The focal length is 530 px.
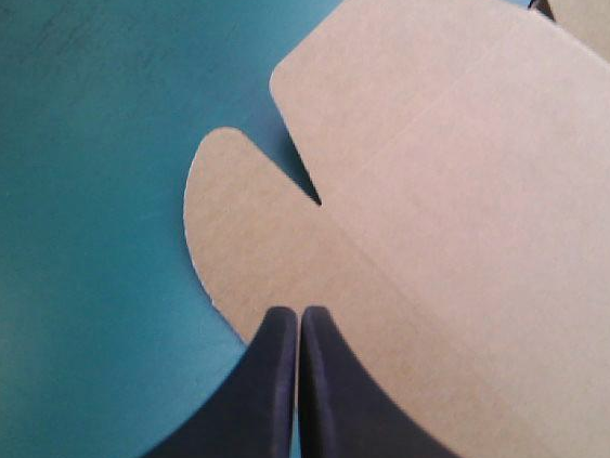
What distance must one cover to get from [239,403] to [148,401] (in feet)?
0.955

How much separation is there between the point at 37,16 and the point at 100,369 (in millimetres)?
306

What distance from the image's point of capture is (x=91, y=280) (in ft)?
1.220

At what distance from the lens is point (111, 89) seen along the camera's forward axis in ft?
1.390

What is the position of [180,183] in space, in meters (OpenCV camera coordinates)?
(-0.093, -0.034, 0.396)

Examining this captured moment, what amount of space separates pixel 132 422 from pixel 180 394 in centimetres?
3.3

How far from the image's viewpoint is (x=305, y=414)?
0.322ft

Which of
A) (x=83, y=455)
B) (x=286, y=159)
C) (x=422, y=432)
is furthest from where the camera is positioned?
(x=286, y=159)

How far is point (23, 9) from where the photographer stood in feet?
1.484

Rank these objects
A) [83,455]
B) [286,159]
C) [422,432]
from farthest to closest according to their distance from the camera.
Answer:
1. [286,159]
2. [83,455]
3. [422,432]

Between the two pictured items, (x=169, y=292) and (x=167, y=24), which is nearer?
(x=169, y=292)

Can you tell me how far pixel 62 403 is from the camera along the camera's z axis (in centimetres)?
34.5

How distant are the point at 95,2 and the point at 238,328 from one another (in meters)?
0.314

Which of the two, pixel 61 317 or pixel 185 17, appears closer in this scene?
pixel 61 317

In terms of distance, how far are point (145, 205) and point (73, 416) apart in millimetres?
147

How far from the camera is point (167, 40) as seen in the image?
43.9 centimetres

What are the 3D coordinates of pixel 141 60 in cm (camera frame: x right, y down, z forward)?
(-13.5, -13.9, 43.3)

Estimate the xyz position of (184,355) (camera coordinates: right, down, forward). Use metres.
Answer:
(-0.079, 0.083, 0.354)

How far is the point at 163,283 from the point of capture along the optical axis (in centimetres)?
37.0

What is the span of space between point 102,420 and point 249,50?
11.62 inches

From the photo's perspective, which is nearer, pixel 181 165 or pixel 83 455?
pixel 83 455

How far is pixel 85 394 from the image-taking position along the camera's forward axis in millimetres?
347

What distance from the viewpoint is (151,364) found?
1.157ft
